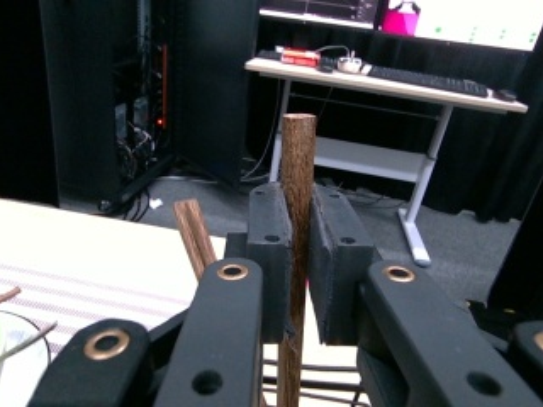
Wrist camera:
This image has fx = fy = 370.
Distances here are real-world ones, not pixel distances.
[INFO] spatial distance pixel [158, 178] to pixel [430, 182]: 1.50 metres
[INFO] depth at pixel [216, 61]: 1.63 metres
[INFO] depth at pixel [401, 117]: 1.86 metres
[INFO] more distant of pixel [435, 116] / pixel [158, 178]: pixel [158, 178]
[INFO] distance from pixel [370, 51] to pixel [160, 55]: 1.04 metres
